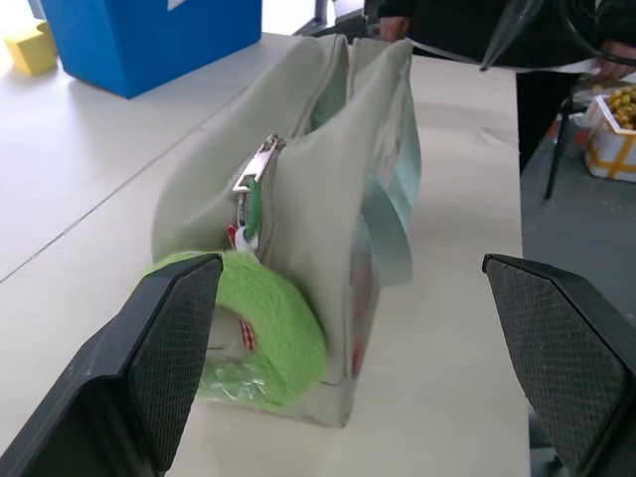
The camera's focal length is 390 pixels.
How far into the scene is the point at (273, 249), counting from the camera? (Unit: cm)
15.4 cm
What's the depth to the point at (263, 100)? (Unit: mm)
200 mm
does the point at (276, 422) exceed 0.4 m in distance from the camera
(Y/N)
N
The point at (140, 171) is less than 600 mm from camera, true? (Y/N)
Y
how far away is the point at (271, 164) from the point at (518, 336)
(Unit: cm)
10.6 cm
